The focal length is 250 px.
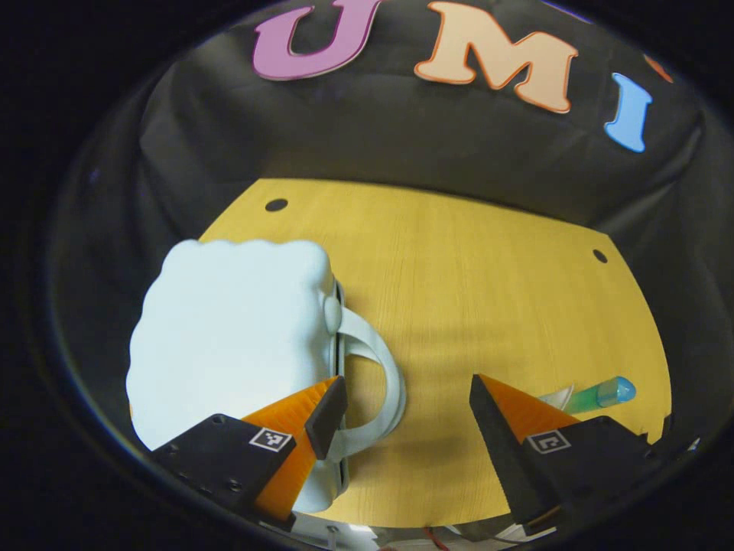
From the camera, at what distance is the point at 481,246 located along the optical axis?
0.459m

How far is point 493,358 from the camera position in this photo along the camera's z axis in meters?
0.303

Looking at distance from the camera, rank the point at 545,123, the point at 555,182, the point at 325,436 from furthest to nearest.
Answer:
the point at 555,182
the point at 545,123
the point at 325,436

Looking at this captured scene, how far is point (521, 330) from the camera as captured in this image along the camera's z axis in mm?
330

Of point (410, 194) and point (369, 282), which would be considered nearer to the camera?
point (369, 282)

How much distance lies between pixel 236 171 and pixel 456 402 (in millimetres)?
816

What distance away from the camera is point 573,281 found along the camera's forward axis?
39.3 cm

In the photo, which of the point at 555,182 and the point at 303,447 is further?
the point at 555,182

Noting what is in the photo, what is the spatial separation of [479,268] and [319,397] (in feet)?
1.289

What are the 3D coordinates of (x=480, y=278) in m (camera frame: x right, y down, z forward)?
(0.203, 0.005, 0.405)

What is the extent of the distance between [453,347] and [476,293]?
0.121 m

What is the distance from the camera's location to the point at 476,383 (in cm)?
12.9

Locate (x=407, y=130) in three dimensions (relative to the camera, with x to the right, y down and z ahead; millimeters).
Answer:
(69, -353, 435)

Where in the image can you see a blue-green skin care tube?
[600, 393]

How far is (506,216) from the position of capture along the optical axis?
532 mm

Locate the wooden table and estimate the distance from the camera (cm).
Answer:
(473, 260), 43.3 cm

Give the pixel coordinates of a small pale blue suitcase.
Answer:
(230, 330)

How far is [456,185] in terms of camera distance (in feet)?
1.748

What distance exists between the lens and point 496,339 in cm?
32.4

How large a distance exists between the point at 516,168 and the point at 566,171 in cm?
14.1
